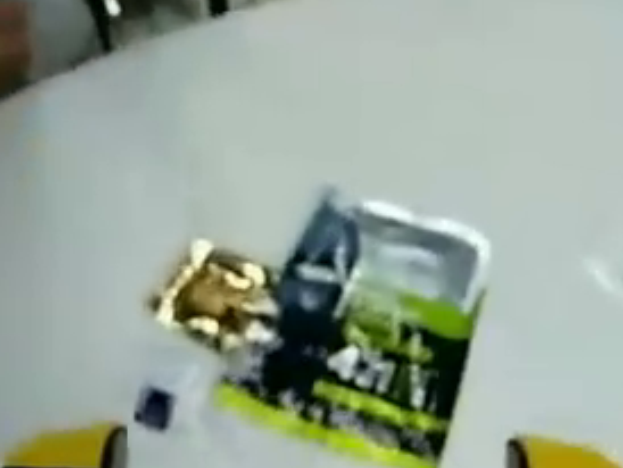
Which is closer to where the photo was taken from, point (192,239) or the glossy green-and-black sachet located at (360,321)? glossy green-and-black sachet located at (360,321)
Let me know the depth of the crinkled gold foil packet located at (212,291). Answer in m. 0.276
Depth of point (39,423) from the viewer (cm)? 22.5
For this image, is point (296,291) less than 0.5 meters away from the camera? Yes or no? Yes.
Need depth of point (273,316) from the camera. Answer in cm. 26.4
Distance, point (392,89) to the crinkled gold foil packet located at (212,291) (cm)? 23.8
